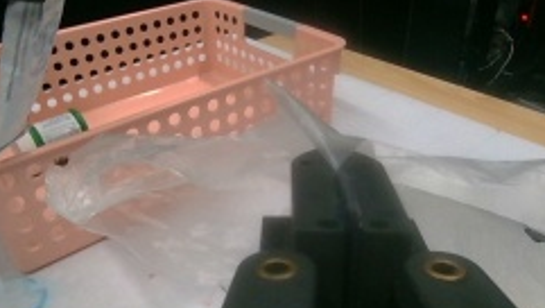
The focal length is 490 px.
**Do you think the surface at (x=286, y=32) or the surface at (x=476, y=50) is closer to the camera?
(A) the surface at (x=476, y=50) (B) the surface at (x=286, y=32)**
B

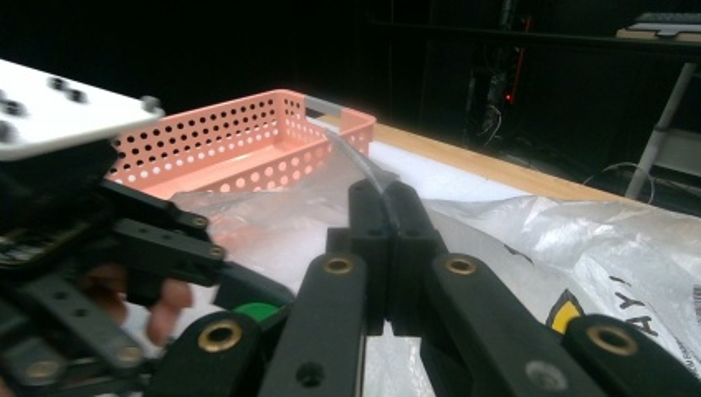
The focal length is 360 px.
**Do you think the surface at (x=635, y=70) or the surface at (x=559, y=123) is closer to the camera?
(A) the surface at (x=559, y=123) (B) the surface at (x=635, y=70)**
B

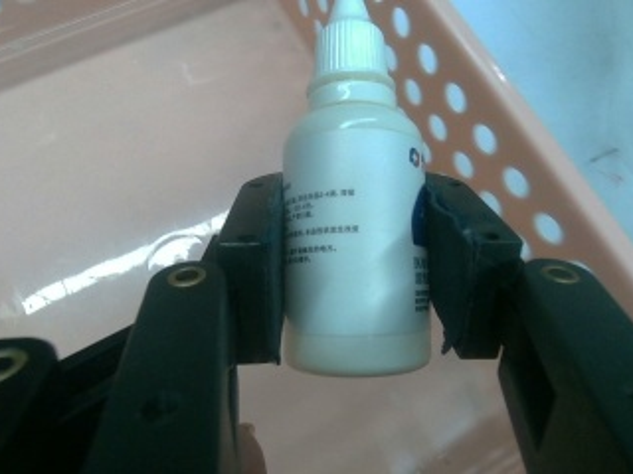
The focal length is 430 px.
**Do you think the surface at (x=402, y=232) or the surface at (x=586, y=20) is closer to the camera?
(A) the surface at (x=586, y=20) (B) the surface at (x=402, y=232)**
B

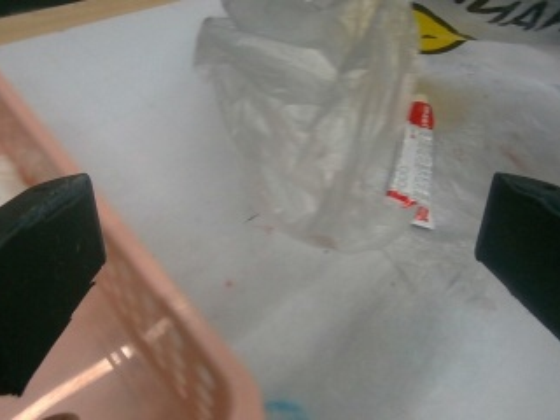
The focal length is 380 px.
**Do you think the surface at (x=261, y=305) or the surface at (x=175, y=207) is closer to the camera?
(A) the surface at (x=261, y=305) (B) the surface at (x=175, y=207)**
A

